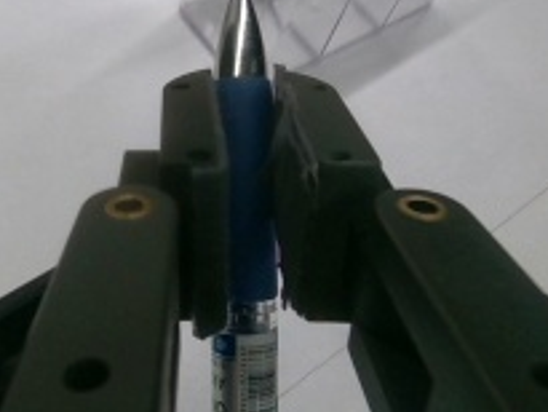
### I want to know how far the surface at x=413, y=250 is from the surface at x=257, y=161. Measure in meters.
Looks like 0.039m.

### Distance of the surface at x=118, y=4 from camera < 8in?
Nope

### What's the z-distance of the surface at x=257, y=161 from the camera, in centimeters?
It's about 10.2cm away.

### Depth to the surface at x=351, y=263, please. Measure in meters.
0.085m or so.

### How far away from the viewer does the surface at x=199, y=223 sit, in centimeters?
That's 7.8cm.

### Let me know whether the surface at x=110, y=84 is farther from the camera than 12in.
Nope

